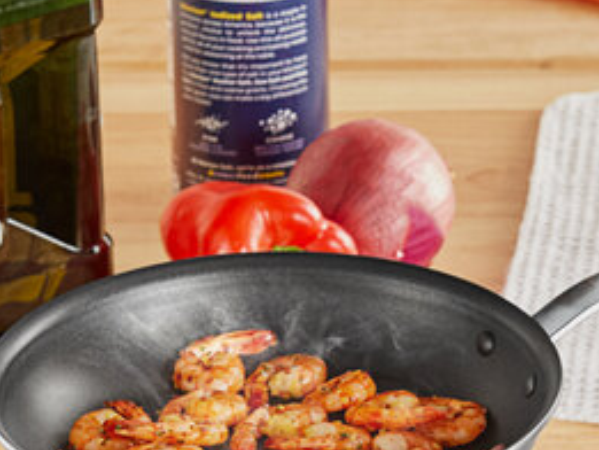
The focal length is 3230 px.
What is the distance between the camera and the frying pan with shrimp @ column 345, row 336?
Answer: about 1.42 m
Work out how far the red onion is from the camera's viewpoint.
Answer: about 1.59 m
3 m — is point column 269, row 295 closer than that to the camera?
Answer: yes
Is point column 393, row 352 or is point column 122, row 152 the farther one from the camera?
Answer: point column 122, row 152
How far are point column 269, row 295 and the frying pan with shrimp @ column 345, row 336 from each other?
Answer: about 0.04 m
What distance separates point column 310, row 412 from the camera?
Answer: about 1.38 m
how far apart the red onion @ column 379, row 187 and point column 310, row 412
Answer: about 0.24 m
